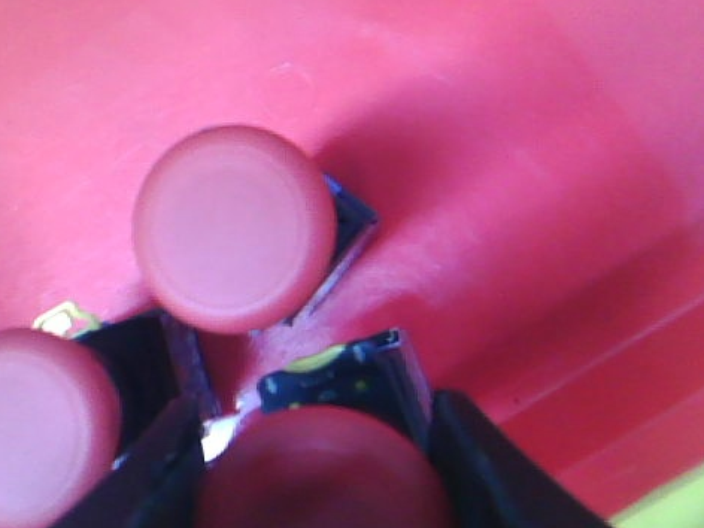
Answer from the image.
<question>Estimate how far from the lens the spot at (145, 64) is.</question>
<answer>21.4cm</answer>
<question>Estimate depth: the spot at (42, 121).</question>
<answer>21.7cm</answer>
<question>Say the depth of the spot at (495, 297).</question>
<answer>20.1cm</answer>
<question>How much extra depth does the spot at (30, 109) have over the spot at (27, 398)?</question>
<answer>8.2cm</answer>
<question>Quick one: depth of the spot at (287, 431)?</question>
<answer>9.8cm</answer>
